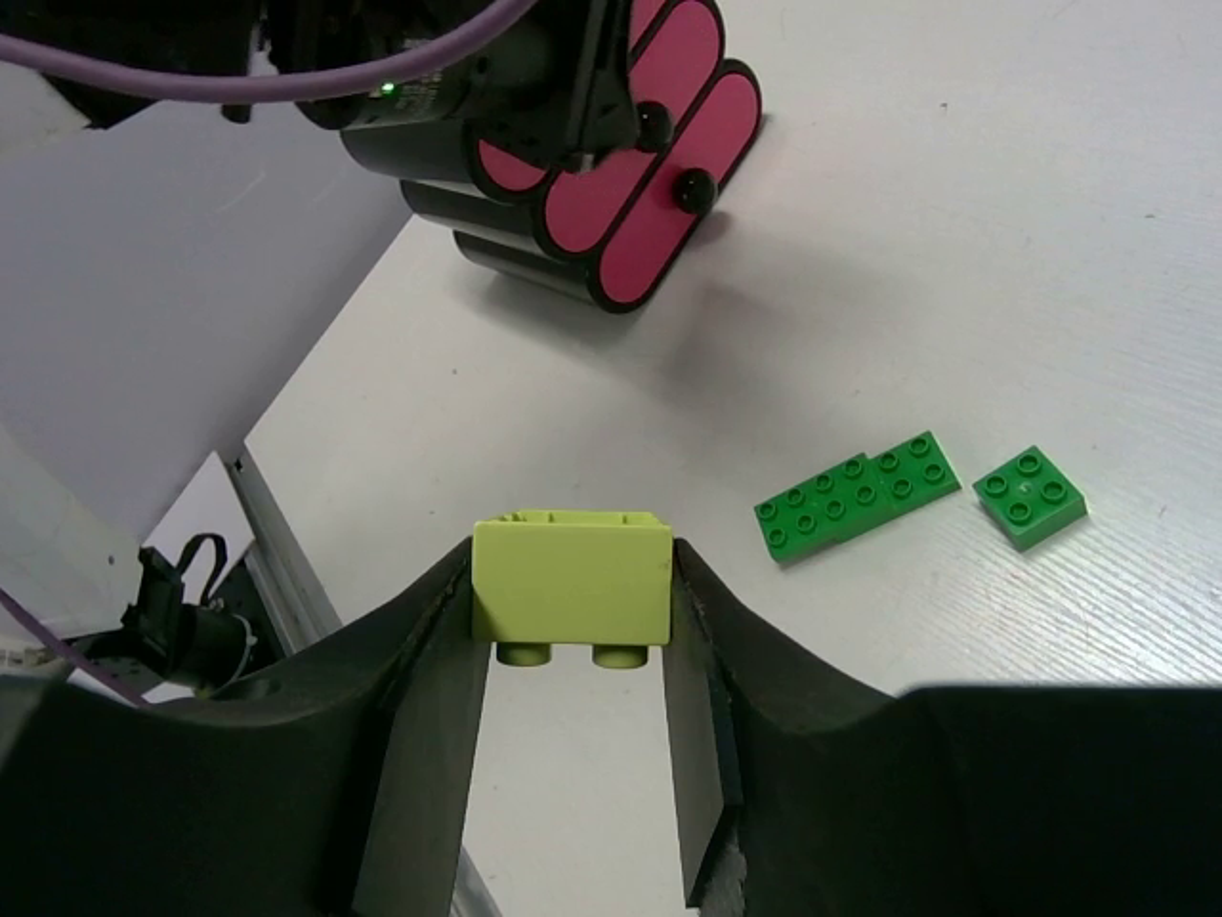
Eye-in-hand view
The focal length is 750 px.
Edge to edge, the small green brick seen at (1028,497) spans 32 millimeters.
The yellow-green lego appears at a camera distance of 123 millimeters.
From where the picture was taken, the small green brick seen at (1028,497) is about 318 millimeters away.
